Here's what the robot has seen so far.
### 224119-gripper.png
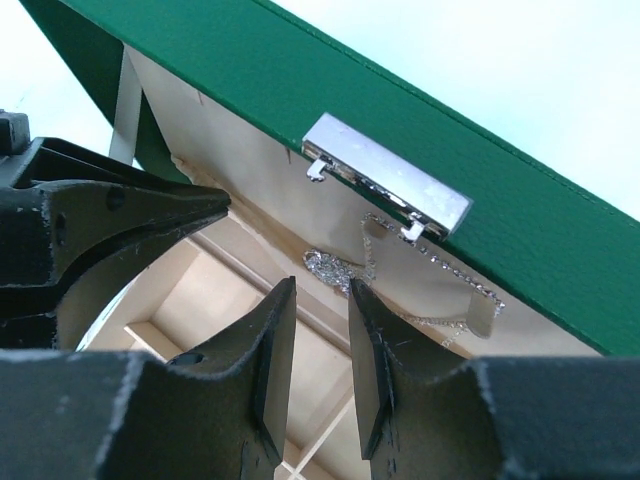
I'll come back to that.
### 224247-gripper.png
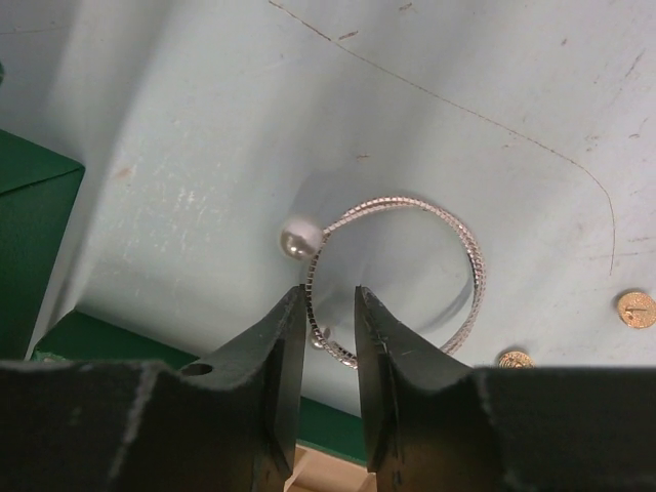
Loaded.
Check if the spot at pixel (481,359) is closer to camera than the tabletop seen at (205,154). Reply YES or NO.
NO

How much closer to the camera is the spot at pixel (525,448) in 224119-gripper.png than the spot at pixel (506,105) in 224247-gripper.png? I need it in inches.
4.2 in

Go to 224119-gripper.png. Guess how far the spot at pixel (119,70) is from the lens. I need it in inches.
About 6.3 in

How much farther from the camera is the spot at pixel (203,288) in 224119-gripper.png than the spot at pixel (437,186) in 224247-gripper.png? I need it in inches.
6.1 in

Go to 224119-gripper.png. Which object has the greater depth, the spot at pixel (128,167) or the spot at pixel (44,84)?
The spot at pixel (44,84)

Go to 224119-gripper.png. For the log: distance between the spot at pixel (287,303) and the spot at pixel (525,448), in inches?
About 3.7 in

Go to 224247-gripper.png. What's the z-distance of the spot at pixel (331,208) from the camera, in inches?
About 5.6 in

